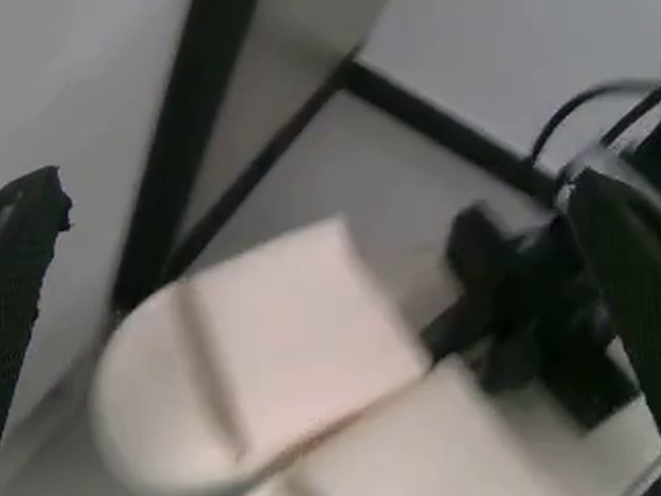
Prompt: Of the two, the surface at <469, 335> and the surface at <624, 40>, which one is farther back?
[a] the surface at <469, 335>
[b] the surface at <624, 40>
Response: [b]

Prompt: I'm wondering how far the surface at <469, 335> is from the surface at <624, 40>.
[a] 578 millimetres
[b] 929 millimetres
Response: [b]

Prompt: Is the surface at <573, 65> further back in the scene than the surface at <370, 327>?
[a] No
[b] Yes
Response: [b]

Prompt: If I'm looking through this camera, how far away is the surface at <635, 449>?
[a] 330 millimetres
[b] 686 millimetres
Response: [a]

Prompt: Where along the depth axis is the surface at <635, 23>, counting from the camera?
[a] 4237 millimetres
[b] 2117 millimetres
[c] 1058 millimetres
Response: [c]

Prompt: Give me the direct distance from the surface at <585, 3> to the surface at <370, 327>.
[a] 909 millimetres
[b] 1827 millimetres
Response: [a]

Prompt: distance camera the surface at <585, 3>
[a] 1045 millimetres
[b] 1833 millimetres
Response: [a]

